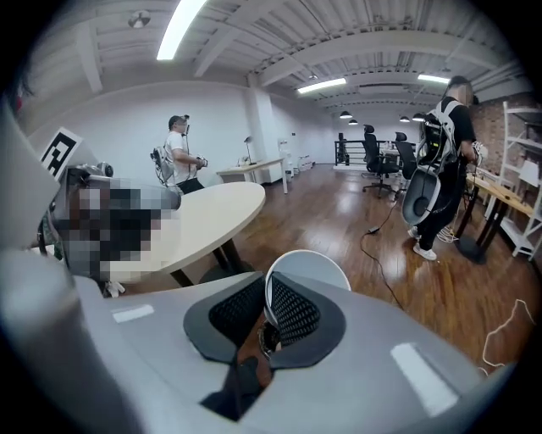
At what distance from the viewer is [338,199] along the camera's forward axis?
179.5 cm

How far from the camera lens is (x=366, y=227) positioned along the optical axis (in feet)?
3.713

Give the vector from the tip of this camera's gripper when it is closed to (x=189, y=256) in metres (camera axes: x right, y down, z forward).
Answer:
(-0.185, 0.048, 0.152)

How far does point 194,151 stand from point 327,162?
4.813 metres

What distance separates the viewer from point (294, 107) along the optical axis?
322.9 centimetres

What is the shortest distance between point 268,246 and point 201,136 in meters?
1.961

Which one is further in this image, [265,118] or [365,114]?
[365,114]

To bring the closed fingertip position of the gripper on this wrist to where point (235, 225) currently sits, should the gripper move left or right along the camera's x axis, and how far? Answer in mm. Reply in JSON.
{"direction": "left", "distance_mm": 93}

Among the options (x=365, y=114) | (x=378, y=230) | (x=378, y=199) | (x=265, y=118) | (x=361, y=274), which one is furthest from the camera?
(x=365, y=114)

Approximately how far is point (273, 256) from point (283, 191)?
161.8cm

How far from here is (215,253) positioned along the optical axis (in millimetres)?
920

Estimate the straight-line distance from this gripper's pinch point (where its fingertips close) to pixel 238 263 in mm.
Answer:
553

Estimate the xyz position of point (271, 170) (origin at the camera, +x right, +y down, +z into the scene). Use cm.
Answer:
(-1.2, -94.4, 278.9)

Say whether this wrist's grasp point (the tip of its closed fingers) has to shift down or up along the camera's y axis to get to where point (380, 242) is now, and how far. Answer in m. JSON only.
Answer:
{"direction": "down", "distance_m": 0.207}

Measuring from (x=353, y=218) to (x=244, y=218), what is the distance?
4.536 feet

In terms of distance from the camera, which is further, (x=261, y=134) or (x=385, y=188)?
(x=261, y=134)

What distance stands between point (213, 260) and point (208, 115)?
2200 mm

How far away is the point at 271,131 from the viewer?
2530 millimetres

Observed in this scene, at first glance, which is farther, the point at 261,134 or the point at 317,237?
the point at 261,134

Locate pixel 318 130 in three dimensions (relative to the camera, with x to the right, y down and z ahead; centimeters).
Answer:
(181.8, -326.8, 438.3)

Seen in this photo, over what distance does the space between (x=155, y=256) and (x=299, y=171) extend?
403.6 cm

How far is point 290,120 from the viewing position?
3.227m

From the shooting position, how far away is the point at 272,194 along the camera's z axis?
246.3 centimetres

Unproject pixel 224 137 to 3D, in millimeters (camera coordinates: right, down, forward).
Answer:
(-841, -1342, 2020)

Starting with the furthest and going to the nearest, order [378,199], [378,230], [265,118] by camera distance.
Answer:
[265,118]
[378,199]
[378,230]

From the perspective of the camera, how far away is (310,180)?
290.8cm

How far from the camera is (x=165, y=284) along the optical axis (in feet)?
3.023
